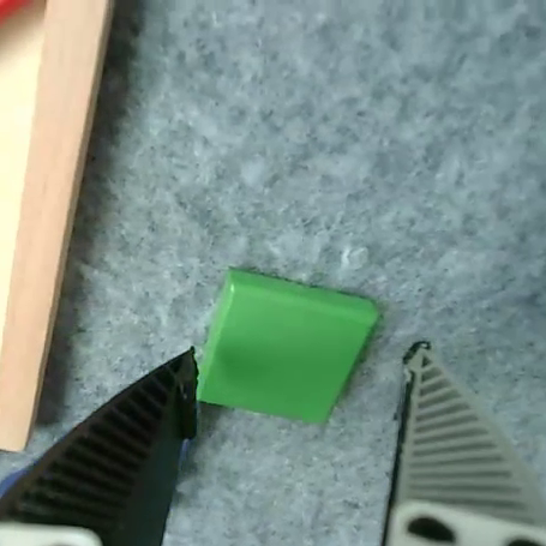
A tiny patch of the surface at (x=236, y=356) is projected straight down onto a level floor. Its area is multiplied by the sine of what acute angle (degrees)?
88
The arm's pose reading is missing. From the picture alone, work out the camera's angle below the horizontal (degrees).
62
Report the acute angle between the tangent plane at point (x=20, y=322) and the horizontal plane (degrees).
3
